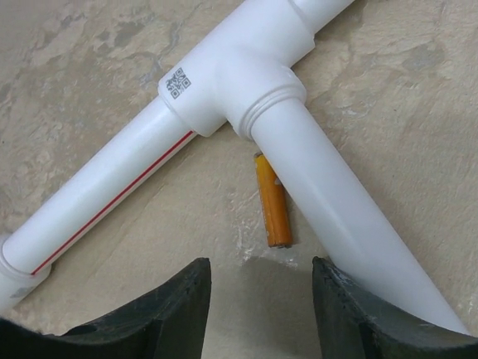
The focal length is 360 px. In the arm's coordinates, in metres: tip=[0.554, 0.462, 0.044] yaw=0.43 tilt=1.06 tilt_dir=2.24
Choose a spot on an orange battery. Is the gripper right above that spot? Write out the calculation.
Orange battery: at (272, 190)
Where the gripper would land: (274, 268)
Offset right in the picture ~ 0.003 m
Offset up in the picture ~ 0.034 m
Picture right, in the arm's axes = (cos(yaw), sin(yaw)) = (cos(0.43), sin(0.43)) = (0.909, 0.417)
Picture up, in the arm's axes = (-sin(yaw), cos(yaw)) = (-0.417, 0.909)
Move = offset right * picture right + offset up * picture up = 0.003 * (0.909, 0.417) + 0.034 * (-0.417, 0.909) = (-0.011, 0.032) m
Target = tip + move = (0.554, 0.462) + (-0.011, 0.032) = (0.543, 0.494) m
Distance to move = sqrt((-0.011)**2 + 0.032**2) = 0.034 m
Lined up (within 0.02 m)? 0.034 >= 0.02, so no
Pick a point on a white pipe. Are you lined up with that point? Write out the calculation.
White pipe: at (362, 242)
Where the gripper would land: (274, 268)
Offset right in the picture ~ 0.042 m
Offset up in the picture ~ 0.008 m
Picture right, in the arm's axes = (cos(yaw), sin(yaw)) = (cos(0.43), sin(0.43)) = (0.909, 0.417)
Picture up, in the arm's axes = (-sin(yaw), cos(yaw)) = (-0.417, 0.909)
Move = offset right * picture right + offset up * picture up = 0.042 * (0.909, 0.417) + 0.008 * (-0.417, 0.909) = (0.035, 0.025) m
Target = tip + move = (0.554, 0.462) + (0.035, 0.025) = (0.589, 0.487) m
Distance to move = sqrt(0.035**2 + 0.025**2) = 0.043 m
Lined up (within 0.02 m)? 0.043 >= 0.02, so no
